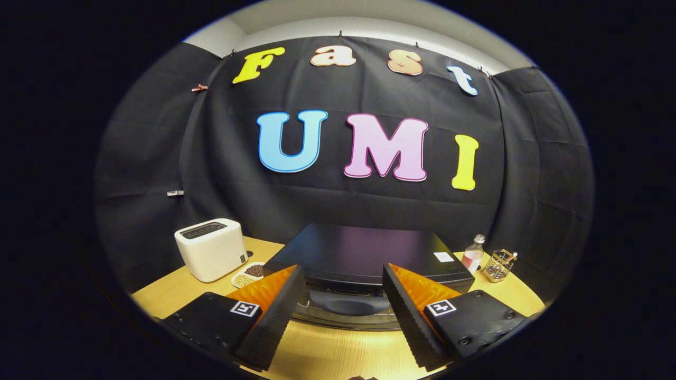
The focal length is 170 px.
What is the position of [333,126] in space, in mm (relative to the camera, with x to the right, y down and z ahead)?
(-39, -332, 656)

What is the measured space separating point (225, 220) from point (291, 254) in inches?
12.97

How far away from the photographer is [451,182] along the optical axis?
691mm

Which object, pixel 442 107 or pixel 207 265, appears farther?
pixel 442 107

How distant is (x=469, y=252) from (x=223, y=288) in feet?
2.255

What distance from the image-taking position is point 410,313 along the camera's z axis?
0.216 ft

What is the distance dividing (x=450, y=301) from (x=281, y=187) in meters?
0.709

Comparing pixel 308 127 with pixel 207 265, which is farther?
pixel 308 127

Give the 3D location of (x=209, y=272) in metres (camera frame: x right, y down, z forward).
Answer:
(-0.347, 0.226, 0.307)

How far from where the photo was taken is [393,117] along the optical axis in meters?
0.653

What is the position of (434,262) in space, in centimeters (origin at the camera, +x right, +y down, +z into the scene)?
(15.1, 12.3, 23.9)

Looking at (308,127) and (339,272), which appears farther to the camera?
(308,127)

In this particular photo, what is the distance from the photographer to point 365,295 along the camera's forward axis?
0.193m

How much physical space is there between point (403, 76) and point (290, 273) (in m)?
0.962

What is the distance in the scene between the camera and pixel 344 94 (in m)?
0.634

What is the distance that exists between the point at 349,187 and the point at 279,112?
19.46 inches

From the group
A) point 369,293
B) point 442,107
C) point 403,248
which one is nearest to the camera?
point 369,293

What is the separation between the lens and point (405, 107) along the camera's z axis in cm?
64.4

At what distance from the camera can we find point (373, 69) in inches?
23.86

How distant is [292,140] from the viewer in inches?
26.09

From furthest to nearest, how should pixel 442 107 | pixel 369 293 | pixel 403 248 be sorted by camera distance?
pixel 442 107 > pixel 403 248 > pixel 369 293

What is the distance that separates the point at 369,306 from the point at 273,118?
0.798m

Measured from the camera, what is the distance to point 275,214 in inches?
27.63
